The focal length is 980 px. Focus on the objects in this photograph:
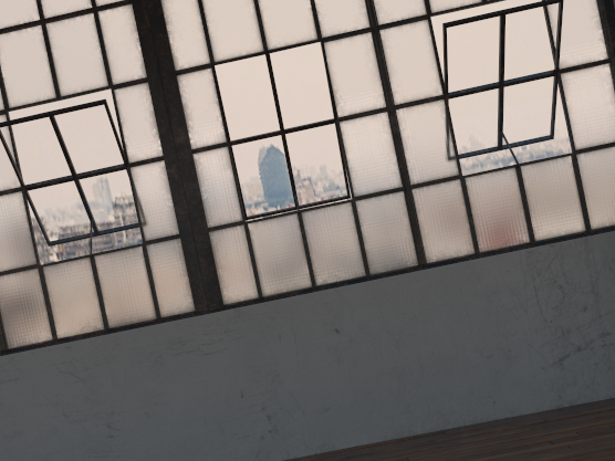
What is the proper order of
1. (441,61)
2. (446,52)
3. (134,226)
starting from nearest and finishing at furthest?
1. (446,52)
2. (134,226)
3. (441,61)

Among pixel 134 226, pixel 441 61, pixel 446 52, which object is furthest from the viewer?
pixel 441 61

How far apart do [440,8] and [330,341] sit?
1934mm

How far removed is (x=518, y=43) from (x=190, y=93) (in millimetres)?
1787

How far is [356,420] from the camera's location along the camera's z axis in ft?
17.8

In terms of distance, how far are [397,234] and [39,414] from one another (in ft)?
7.41

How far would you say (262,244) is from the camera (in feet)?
18.2

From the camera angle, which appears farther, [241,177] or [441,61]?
[441,61]

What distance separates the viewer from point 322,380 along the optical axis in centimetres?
543

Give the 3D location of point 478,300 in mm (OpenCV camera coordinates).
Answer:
(930, 386, 5467)

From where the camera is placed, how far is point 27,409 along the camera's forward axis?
17.7 ft

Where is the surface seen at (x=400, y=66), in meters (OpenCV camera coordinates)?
(0.51, -0.90, 5.59)

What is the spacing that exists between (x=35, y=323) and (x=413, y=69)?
101 inches

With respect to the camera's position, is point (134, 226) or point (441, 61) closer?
point (134, 226)

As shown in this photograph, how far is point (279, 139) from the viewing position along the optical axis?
558 cm

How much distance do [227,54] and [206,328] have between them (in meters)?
1.54

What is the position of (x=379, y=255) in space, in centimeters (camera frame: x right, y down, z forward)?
(40, 15, 555)

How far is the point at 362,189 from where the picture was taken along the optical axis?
5557mm

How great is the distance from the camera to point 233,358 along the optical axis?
543 centimetres

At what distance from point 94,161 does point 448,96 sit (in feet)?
6.56

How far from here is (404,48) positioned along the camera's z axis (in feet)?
18.4

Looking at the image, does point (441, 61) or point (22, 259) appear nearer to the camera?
point (22, 259)

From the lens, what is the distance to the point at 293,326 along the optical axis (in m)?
5.44
